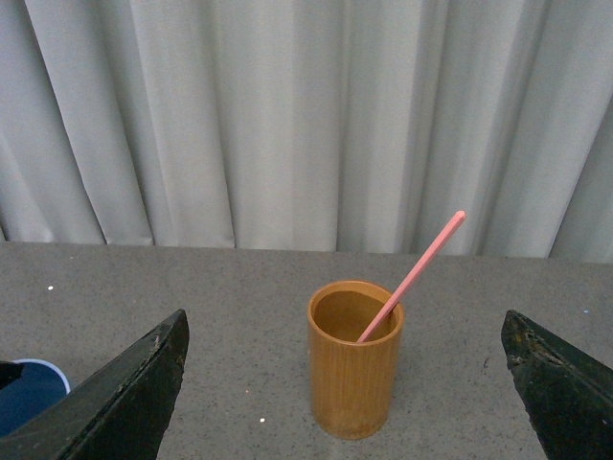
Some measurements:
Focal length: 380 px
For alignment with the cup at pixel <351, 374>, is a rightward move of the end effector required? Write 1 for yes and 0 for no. 1
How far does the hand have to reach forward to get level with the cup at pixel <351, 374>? About 136 mm along the axis.
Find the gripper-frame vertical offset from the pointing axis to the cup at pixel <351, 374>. The gripper should go 184 mm down.
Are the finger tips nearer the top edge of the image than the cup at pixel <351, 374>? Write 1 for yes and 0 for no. 1.
